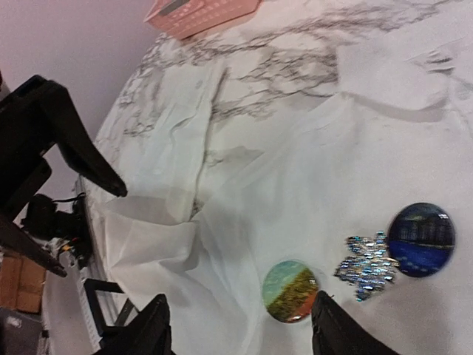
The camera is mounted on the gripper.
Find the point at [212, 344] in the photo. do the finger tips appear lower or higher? Higher.
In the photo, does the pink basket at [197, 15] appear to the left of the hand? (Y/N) Y.
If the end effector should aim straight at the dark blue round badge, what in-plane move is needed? 10.5 cm right, 0.8 cm up.
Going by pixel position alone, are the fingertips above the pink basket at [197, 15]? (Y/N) N.
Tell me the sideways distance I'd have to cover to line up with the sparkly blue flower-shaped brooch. 7.9 cm right.
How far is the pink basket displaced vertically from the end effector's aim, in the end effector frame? 17.6 cm up.
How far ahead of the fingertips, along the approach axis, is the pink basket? About 35.1 cm.
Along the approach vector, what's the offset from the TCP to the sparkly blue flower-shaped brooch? About 3.4 cm.
